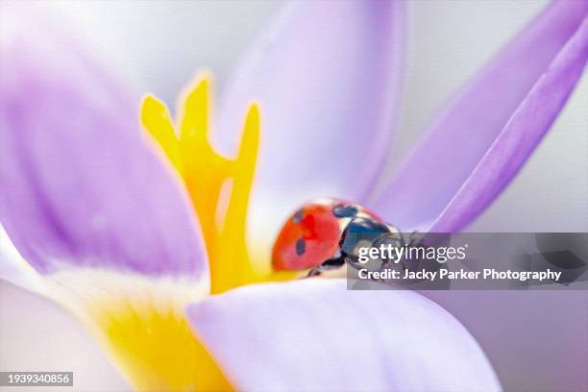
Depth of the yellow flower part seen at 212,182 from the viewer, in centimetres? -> 6 centimetres from the camera.
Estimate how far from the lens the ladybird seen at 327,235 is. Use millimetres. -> I'd estimate 64 millimetres.
